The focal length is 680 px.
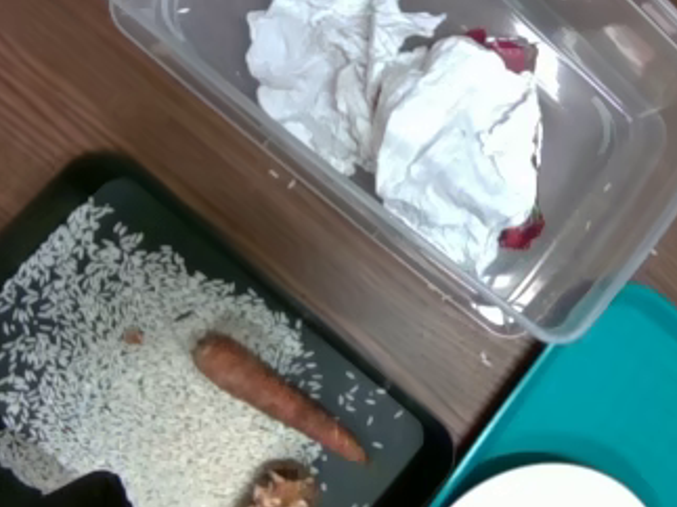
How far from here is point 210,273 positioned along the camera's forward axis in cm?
42.2

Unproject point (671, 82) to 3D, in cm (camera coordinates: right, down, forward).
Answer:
(19.8, -10.2, 38.0)

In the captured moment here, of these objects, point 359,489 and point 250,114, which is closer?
point 250,114

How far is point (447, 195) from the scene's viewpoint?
0.39m

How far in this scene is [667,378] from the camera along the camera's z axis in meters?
0.44

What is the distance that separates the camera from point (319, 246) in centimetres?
42.9

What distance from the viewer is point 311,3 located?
1.343ft

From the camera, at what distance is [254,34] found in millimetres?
406

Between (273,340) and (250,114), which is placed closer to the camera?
(250,114)

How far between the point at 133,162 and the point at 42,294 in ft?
0.29

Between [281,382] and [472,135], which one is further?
[281,382]

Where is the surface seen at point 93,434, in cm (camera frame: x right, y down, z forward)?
(-13.7, 10.4, 41.6)

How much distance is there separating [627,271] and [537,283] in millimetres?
100

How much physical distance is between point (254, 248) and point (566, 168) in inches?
8.21

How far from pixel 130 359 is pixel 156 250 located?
0.212ft

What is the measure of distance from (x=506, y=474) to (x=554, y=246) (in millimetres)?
152

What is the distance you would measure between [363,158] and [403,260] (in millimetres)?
72

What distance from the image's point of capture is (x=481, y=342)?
1.431 ft

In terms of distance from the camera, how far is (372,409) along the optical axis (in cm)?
42.8

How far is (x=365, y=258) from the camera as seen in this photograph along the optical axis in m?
0.43

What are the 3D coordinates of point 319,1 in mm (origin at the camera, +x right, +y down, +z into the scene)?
(-9, -148, 411)
